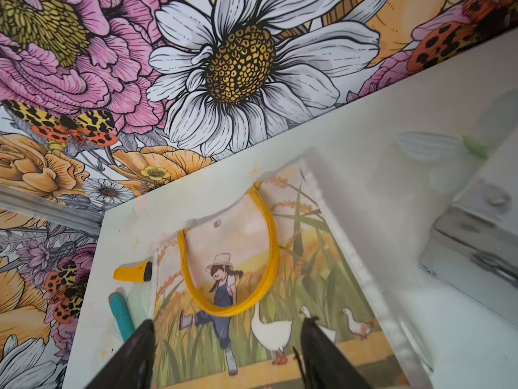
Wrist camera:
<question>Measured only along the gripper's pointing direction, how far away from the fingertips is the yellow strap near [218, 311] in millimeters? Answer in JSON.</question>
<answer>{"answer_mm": 120}</answer>
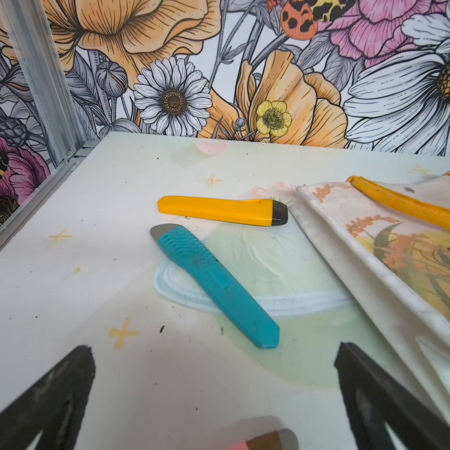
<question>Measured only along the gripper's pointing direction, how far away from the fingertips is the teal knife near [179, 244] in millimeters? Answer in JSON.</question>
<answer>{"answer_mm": 134}</answer>
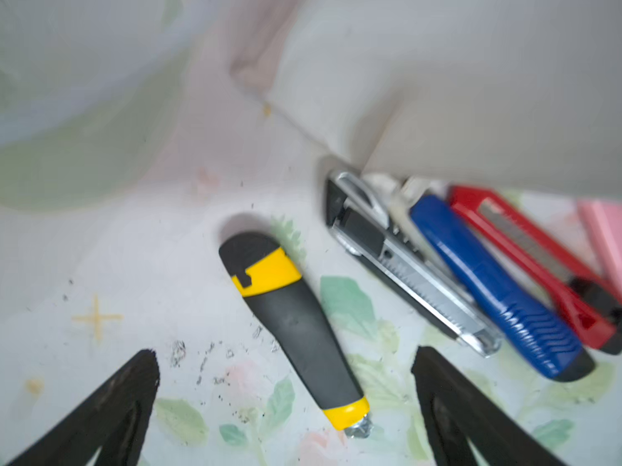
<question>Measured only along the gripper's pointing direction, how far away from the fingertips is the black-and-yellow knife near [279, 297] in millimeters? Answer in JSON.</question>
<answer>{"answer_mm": 69}</answer>
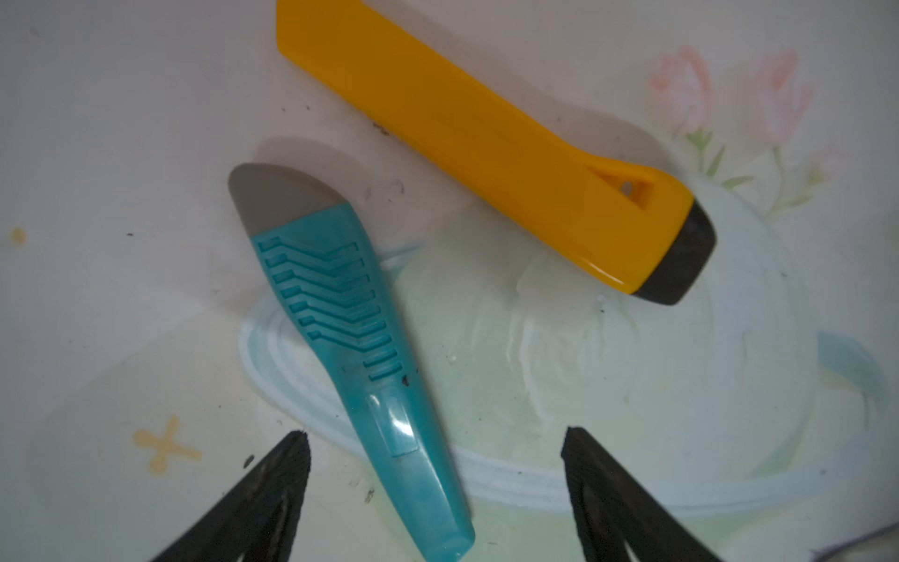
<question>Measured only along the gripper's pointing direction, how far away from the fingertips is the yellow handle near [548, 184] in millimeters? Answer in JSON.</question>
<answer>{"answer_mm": 36}</answer>
